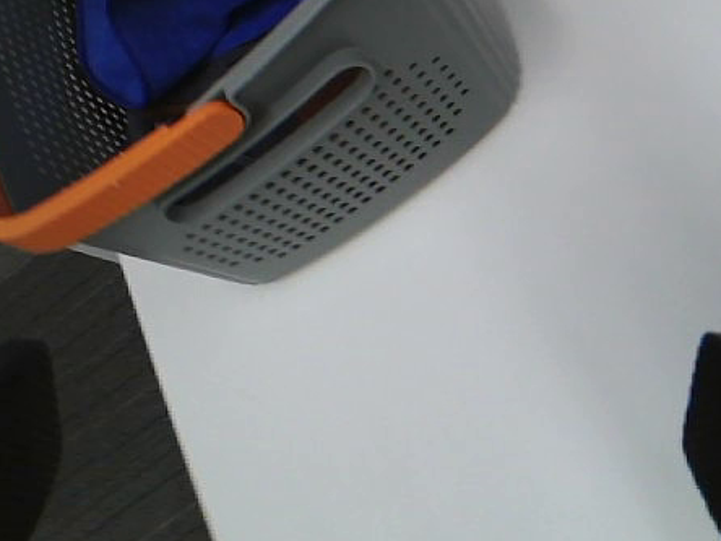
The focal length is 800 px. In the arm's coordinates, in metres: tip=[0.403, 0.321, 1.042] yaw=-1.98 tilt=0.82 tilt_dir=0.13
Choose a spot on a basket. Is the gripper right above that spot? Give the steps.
Basket: at (384, 77)
Spot straight below the gripper: (667, 433)
Gap right in the picture ≈ -0.092 m
Gap up in the picture ≈ 0.155 m
Picture right, in the arm's axes = (cos(yaw), sin(yaw)) = (cos(-1.98), sin(-1.98)) = (-0.398, -0.917)
Picture up, in the arm's axes = (-sin(yaw), cos(yaw)) = (0.917, -0.398)
Move = gap right × picture right + gap up × picture up = -0.092 × (-0.398, -0.917) + 0.155 × (0.917, -0.398) = (0.179, 0.023) m
Target = tip + move = (0.403, 0.321) + (0.179, 0.023) = (0.582, 0.344) m
Length of the move = √(0.179² + 0.023²) = 0.180 m
Lined up (within 0.02 m)? 0.180 ≥ 0.02, so no
